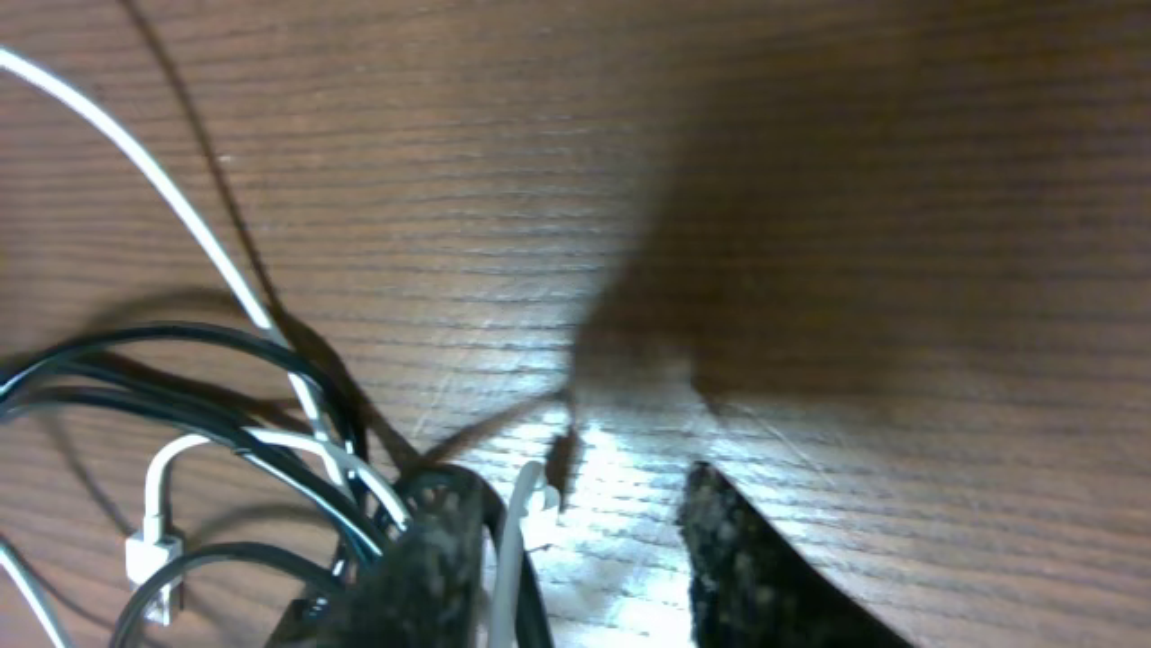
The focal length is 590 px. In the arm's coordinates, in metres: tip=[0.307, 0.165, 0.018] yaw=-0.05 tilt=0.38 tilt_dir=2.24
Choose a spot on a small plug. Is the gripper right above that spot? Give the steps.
Small plug: at (146, 555)
Where the gripper would land: (605, 467)
Error right in the image ~ -0.132 m
Error up in the image ~ -0.043 m
Image right, in the arm's axes = (cos(yaw), sin(yaw)) = (cos(-0.05), sin(-0.05)) = (0.999, -0.050)
Image up, in the arm's axes = (-sin(yaw), cos(yaw)) = (0.050, 0.999)
Move = error right * image right + error up * image up = -0.132 * (0.999, -0.050) + (-0.043) * (0.050, 0.999) = (-0.134, -0.036) m
Target = tip + move = (0.307, 0.165) + (-0.134, -0.036) = (0.173, 0.129) m
Length of the move = sqrt((-0.134)**2 + (-0.036)**2) = 0.139 m
Lined up (within 0.02 m)? 0.139 >= 0.02, so no
